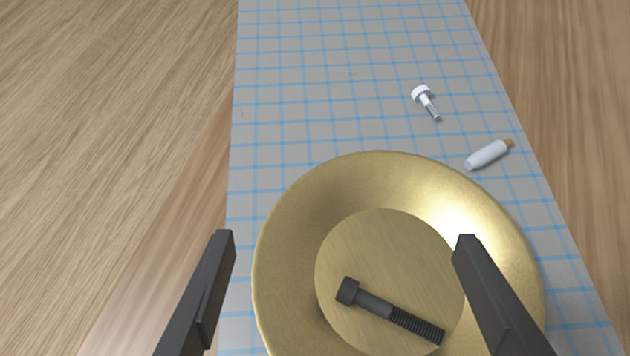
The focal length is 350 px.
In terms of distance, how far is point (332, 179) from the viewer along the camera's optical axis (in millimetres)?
231

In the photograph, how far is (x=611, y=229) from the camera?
9.21 inches

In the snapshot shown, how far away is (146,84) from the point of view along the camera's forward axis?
1408mm

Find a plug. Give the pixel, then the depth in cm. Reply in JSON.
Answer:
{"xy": [487, 153], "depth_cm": 24.9}

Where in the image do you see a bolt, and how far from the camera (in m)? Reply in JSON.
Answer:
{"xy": [388, 311], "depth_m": 0.191}

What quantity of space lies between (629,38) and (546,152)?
6.99 inches

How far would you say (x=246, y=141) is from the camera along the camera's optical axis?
266mm

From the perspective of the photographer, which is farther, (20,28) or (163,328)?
(20,28)

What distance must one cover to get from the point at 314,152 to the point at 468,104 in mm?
135

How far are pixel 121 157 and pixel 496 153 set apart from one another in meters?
1.28

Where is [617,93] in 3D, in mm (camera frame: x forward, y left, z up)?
(295, -256, 72)

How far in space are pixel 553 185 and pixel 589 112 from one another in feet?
0.28

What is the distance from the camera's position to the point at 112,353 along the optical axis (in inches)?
7.67

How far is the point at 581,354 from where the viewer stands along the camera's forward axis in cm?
19.6

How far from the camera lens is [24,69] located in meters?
1.44

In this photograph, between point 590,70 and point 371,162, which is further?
point 590,70

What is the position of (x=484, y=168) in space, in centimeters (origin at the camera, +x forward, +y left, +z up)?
(25.6, -12.4, 0.7)

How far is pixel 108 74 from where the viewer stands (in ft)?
4.70

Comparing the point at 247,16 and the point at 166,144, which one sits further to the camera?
the point at 166,144

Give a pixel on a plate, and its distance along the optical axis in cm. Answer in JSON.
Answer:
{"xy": [385, 248], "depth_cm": 22.1}
